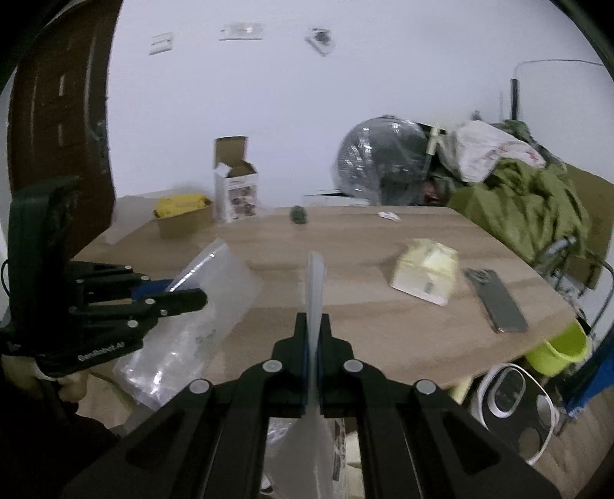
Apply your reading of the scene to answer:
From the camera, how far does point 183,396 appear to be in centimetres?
5.8

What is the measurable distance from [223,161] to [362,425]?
0.65 metres

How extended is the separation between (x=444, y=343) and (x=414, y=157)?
0.78 meters

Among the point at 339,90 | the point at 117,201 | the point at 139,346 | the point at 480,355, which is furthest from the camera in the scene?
the point at 339,90

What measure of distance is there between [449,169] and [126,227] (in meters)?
1.15

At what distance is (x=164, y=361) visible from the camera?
158 millimetres

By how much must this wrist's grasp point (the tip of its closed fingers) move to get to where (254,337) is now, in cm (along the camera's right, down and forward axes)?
(-7.2, 6.4, 14.5)

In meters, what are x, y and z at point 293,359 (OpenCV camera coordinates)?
(-0.007, 0.040, 0.086)

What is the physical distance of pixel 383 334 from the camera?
0.28 m

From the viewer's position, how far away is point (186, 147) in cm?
69.7

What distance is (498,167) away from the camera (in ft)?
2.14

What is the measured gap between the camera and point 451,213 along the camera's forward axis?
0.68 m

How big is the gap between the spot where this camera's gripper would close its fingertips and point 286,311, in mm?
194

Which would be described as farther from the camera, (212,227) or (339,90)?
(339,90)

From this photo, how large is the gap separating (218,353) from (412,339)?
238mm

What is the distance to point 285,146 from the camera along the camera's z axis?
82.8 cm

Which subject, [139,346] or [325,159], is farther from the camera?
[325,159]

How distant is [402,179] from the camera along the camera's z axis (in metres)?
0.75

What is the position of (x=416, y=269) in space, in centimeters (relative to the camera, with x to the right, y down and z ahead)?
(15.5, 1.9, 32.1)

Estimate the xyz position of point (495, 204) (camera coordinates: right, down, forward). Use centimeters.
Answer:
(58.9, -16.7, 56.5)

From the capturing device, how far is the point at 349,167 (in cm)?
88.5

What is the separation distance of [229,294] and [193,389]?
0.14 m

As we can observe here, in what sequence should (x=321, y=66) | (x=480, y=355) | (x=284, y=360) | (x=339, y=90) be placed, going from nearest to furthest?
(x=284, y=360) → (x=480, y=355) → (x=321, y=66) → (x=339, y=90)

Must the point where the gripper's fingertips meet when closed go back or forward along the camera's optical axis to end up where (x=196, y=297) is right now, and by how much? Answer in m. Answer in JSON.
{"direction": "forward", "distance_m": 0.038}

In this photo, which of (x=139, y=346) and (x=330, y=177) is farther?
(x=330, y=177)

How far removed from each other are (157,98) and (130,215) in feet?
1.51

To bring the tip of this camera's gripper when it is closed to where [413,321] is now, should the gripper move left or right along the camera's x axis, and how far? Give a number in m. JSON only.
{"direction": "right", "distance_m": 0.138}
